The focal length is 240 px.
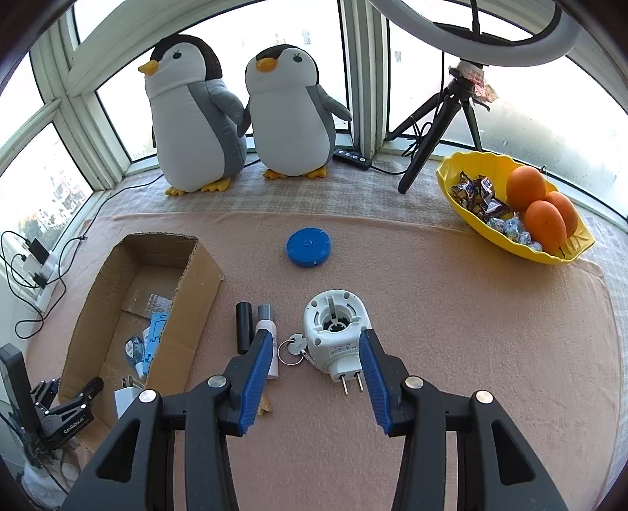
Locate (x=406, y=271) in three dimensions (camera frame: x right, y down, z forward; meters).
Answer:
(0.098, -0.002, 0.251)

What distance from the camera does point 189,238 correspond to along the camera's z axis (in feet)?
0.737

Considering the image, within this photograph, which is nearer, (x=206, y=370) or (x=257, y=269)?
(x=206, y=370)

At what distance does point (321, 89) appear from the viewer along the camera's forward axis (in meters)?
0.265

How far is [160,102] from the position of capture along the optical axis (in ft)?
0.822

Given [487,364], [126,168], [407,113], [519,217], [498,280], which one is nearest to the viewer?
[487,364]

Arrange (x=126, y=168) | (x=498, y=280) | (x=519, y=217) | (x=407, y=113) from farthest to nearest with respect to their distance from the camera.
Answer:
1. (x=126, y=168)
2. (x=407, y=113)
3. (x=519, y=217)
4. (x=498, y=280)

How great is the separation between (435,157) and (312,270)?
12.25 inches

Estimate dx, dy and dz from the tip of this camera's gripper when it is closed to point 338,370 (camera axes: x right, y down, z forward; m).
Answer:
(0.016, 0.037, 0.043)

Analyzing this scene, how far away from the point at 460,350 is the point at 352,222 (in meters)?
0.194

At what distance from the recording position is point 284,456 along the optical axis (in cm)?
16.5

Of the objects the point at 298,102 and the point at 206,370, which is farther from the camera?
the point at 298,102

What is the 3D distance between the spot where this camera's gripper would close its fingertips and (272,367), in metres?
0.090

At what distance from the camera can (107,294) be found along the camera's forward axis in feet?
0.785

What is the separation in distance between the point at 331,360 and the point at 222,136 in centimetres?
35.4

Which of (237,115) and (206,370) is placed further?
(237,115)

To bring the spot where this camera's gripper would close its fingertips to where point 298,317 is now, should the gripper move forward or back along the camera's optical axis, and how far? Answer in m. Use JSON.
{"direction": "forward", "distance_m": 0.108}

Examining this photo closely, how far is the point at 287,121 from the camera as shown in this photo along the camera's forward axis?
0.282 meters

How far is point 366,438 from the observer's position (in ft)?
0.548

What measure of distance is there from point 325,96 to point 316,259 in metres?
0.228

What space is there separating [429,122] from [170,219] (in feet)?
1.420

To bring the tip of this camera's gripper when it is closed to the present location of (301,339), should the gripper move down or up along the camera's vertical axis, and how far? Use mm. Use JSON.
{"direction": "down", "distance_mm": 25}

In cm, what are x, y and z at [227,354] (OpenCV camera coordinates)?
(-8.8, 8.1, 22.2)

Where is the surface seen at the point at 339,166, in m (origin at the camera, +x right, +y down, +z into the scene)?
(0.040, -0.177, 0.374)

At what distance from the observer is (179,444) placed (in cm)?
17.0

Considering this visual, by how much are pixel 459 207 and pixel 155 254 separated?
1.266ft

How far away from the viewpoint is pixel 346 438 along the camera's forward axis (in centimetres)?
17.0
